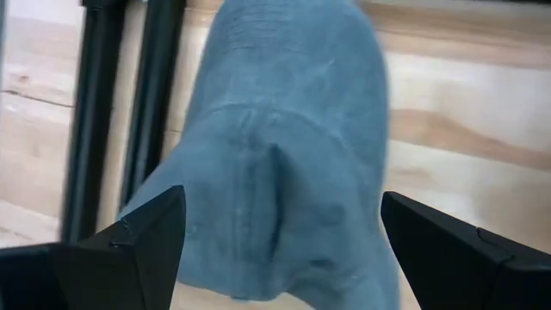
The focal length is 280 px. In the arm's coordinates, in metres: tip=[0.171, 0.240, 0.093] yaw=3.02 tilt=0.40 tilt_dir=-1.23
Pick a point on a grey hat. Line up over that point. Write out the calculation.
Grey hat: pixel (274, 162)
Where the gripper would land: (309, 196)
Offset right in the picture ≈ -0.017 m
Offset up in the picture ≈ 0.017 m
Picture right, in the arm's axes = (cos(yaw), sin(yaw)) = (cos(3.02), sin(3.02)) = (-0.993, 0.121)
Picture up, in the arm's axes = (-sin(yaw), cos(yaw)) = (-0.121, -0.993)
Move = offset right × picture right + offset up × picture up = -0.017 × (-0.993, 0.121) + 0.017 × (-0.121, -0.993) = (0.015, -0.019) m
Goal = tip + move = (0.171, 0.240) + (0.015, -0.019) = (0.186, 0.221) m
Length of the move = √(0.015² + (-0.019)²) = 0.024 m
Already lined up (within 0.02 m)? 0.024 ≥ 0.02, so no
